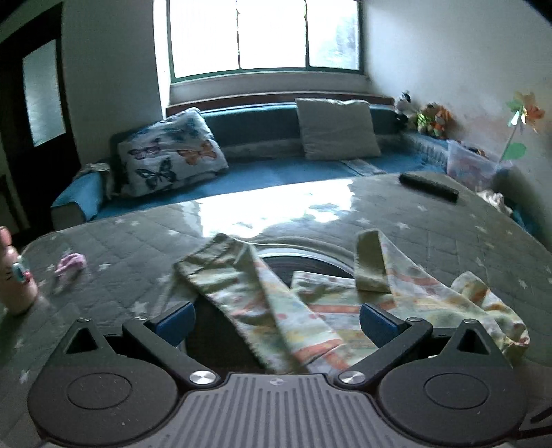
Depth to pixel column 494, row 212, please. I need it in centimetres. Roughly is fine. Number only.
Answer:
46
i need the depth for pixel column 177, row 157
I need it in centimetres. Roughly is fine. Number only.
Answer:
138
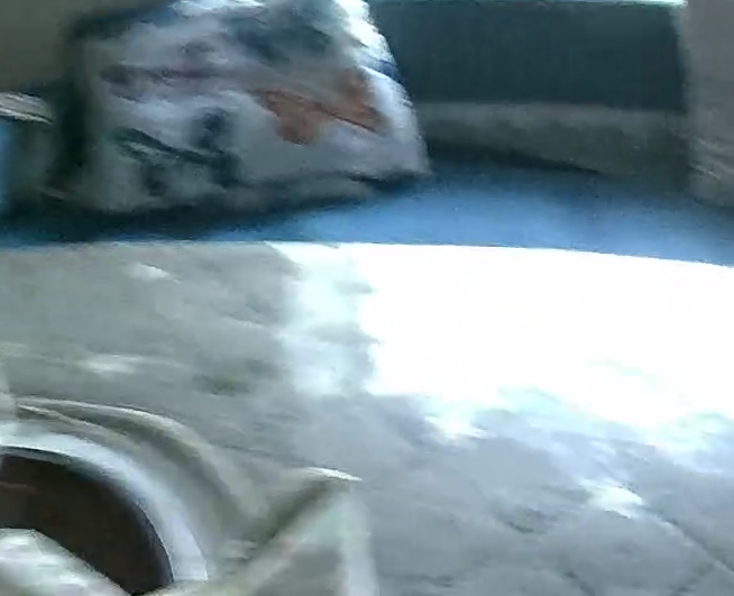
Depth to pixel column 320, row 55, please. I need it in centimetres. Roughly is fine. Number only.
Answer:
158
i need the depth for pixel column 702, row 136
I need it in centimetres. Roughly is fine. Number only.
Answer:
158
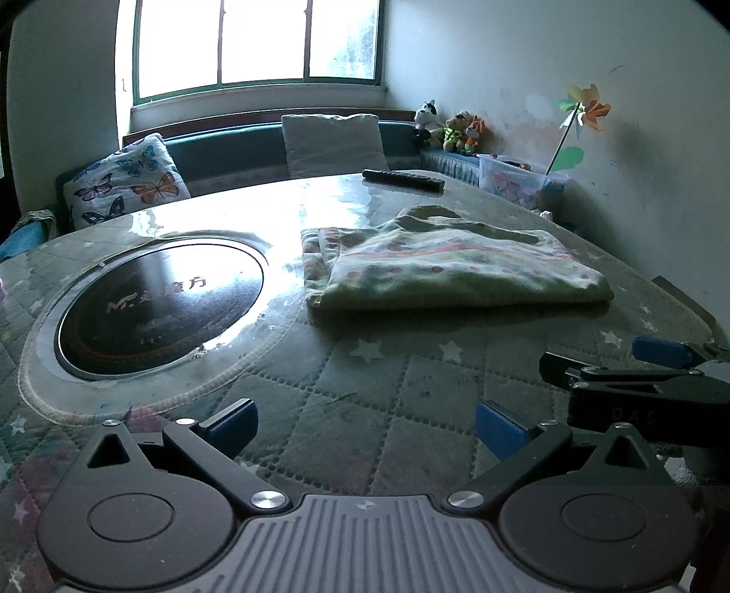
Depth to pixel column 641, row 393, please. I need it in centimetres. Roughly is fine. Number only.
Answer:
11
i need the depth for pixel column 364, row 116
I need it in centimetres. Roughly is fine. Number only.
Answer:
174
